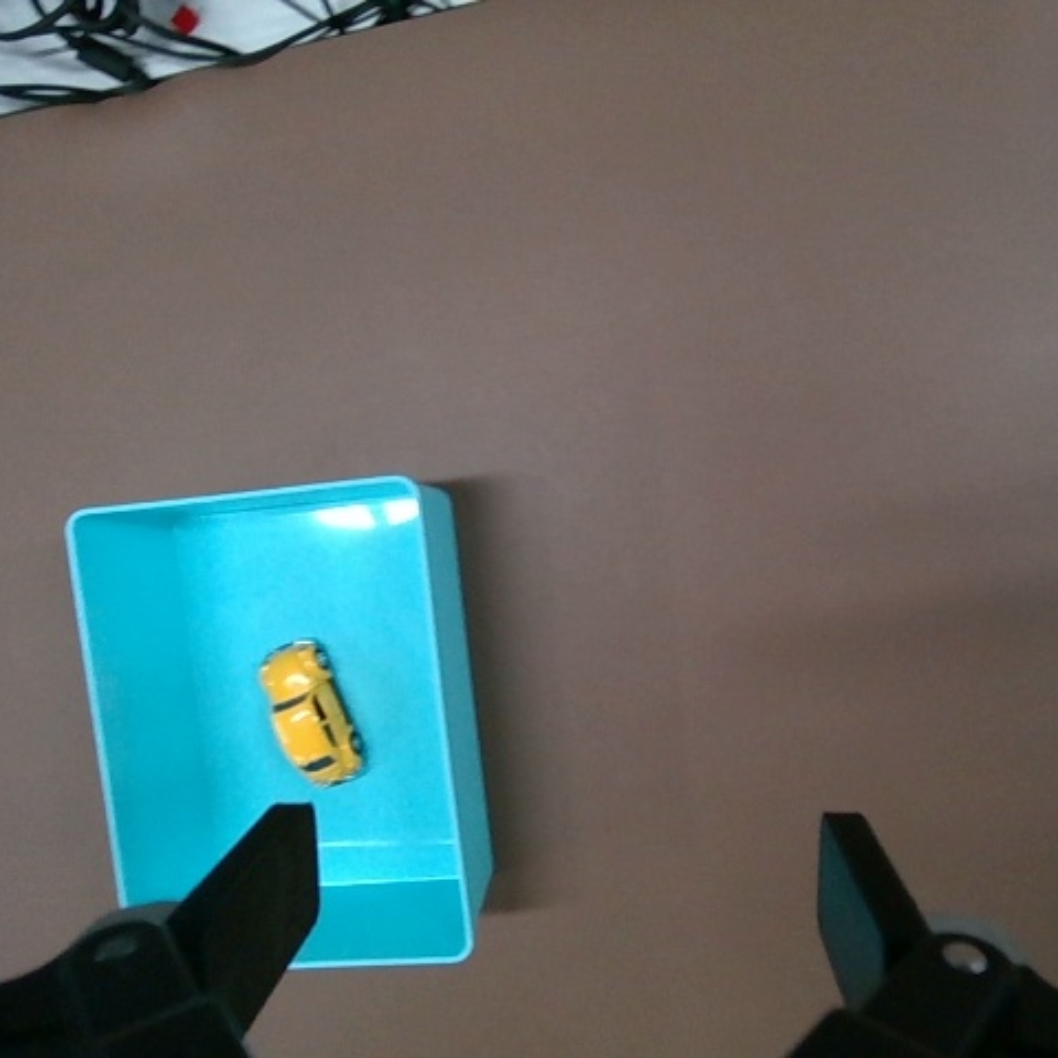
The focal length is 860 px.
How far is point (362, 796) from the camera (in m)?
0.663
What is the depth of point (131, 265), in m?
0.651
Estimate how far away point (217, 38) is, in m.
0.632
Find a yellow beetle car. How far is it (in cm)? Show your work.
Pixel: (320, 739)
Edge pixels: (281, 646), (338, 782)
Size in pixels = sqrt((338 - 281)^2 + (782 - 646)^2) = 147 px
True size: about 11.1 cm
Depth = focal length * true size / size in pixels = 860 * 11.1 / 147 = 64.9 cm
